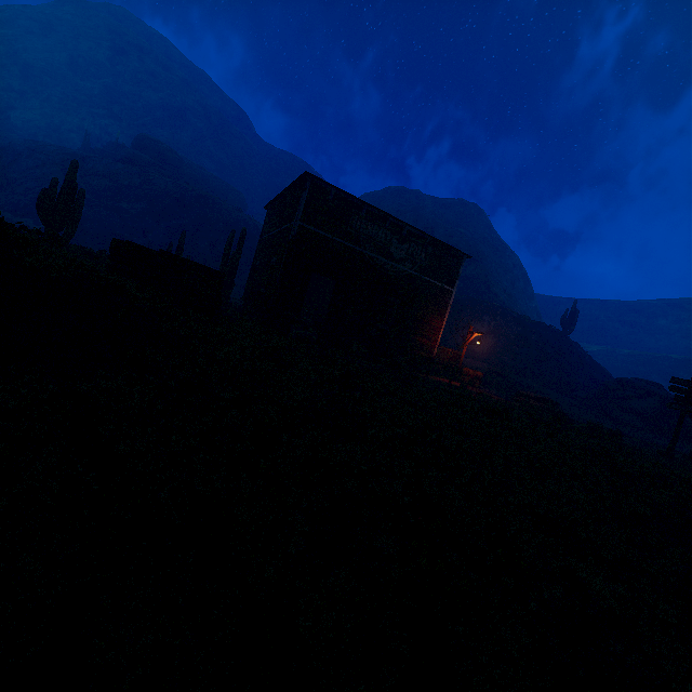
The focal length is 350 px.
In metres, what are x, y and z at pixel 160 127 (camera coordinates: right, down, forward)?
(-39.16, -46.23, 73.06)

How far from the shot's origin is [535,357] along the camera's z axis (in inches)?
1286

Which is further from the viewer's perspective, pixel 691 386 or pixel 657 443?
pixel 657 443

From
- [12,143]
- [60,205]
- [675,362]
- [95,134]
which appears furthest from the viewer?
[95,134]

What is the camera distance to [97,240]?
3519 cm

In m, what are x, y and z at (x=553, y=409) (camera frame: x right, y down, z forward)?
(11.02, 3.37, 18.42)

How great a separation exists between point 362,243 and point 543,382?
80.8ft

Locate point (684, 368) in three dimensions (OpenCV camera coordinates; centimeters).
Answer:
(5110, 334, 5216)

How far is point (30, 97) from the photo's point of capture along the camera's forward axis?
63.5 m

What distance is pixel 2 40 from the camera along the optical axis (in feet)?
219

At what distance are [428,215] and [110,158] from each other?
4722 centimetres

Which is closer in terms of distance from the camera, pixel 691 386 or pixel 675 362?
pixel 691 386

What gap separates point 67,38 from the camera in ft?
247

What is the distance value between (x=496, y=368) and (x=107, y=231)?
40.5 meters

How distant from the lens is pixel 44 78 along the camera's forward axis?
66.1 m

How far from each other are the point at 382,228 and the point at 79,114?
261ft

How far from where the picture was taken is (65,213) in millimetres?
16719

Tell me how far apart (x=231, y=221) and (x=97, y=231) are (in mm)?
14453

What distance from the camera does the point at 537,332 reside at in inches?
1358

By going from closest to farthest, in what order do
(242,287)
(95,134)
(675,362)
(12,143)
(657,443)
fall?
(657,443) → (242,287) → (12,143) → (675,362) → (95,134)

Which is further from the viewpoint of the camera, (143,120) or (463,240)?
(143,120)

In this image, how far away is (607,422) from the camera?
23891 millimetres

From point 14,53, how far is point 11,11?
19861 millimetres
